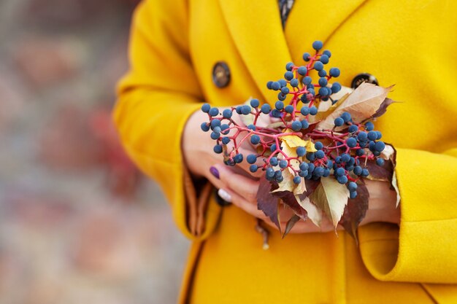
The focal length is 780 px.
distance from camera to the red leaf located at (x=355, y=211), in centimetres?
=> 75.1 centimetres from the camera.
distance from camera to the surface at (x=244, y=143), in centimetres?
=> 79.4 centimetres from the camera.
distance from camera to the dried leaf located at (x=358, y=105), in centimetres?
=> 72.8 centimetres from the camera.
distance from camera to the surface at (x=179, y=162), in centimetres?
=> 91.5 centimetres from the camera.
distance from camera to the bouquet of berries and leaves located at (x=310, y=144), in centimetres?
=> 69.5 centimetres from the camera.
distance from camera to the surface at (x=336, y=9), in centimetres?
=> 81.8 centimetres from the camera.
